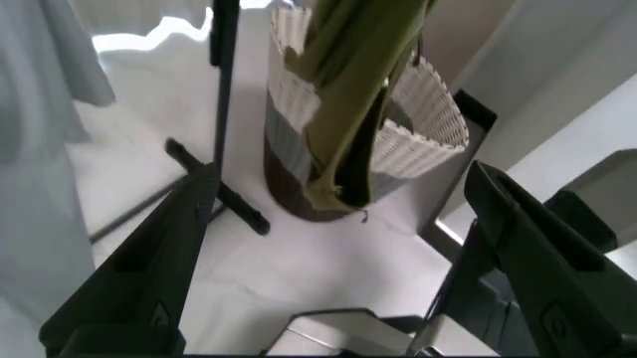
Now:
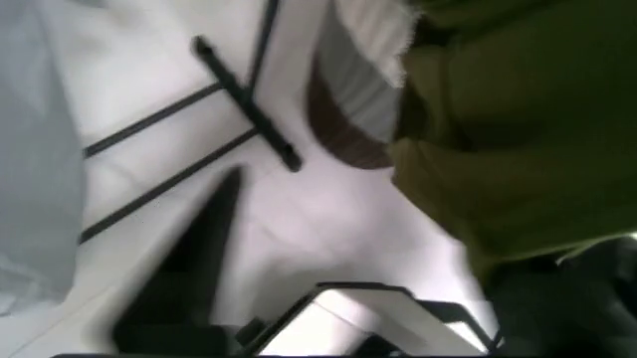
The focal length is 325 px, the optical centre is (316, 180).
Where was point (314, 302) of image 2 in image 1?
[288, 329]
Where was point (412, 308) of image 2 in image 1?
[376, 325]
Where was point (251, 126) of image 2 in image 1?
[220, 203]
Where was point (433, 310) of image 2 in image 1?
[394, 324]
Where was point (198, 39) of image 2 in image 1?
[169, 140]
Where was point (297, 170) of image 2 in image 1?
[265, 233]
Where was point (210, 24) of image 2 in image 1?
[179, 130]
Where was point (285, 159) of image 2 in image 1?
[253, 226]
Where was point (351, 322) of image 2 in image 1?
[323, 343]
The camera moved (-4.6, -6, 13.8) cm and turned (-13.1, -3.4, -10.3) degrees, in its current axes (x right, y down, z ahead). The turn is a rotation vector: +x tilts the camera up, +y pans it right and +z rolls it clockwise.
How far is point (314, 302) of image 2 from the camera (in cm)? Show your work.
In image 1: (288, 329)
Lens distortion: small
With the camera's turn undone = (288, 329) rotated by (13.1, 3.4, 10.3) degrees = (291, 241)
Disparity in y = 241 − 302 = -61 px
Pixels from centre = 241 − 180 = 61 px
Depth = (focal length × move down − pixels from centre × move ahead) ÷ disparity = (325 × (-6) − 61 × 13.8) ÷ (-61) = (-1950 − 841.8) ÷ (-61) = -2791.8 ÷ (-61) = 45.8 cm
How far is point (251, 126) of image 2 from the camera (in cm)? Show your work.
In image 1: (220, 203)
Lens distortion: small
With the camera's turn undone = (220, 203) rotated by (13.1, 3.4, 10.3) degrees = (243, 113)
Disparity in y = 113 − 126 = -13 px
Pixels from centre = 113 − 180 = -67 px
Depth = (focal length × move down − pixels from centre × move ahead) ÷ disparity = (325 × (-6) − (-67) × 13.8) ÷ (-13) = (-1950 − (-924.6)) ÷ (-13) = -1025.4 ÷ (-13) = 78.9 cm
